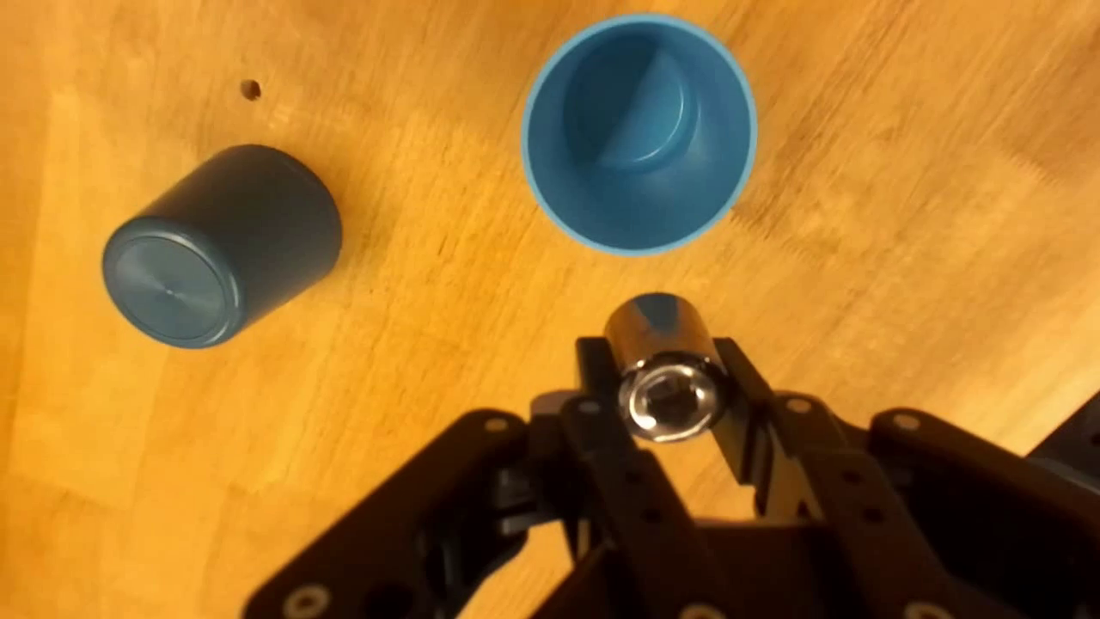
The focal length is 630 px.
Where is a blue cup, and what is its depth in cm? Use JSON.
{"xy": [639, 117], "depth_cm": 27.6}
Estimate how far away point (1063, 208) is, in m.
0.290
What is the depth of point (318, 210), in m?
0.300
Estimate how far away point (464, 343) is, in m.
0.344
